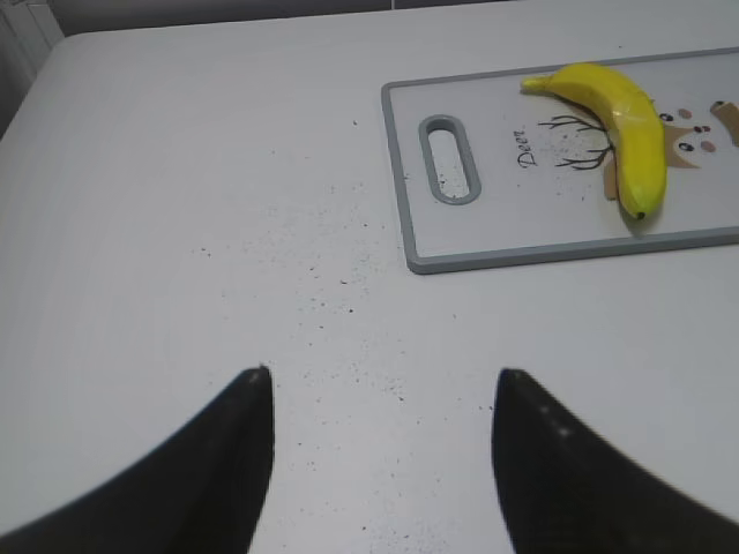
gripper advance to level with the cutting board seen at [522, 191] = 339 mm.
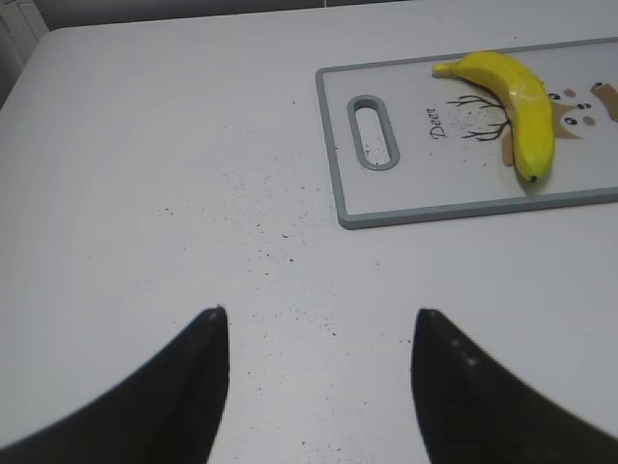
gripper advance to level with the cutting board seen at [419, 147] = 353 mm.
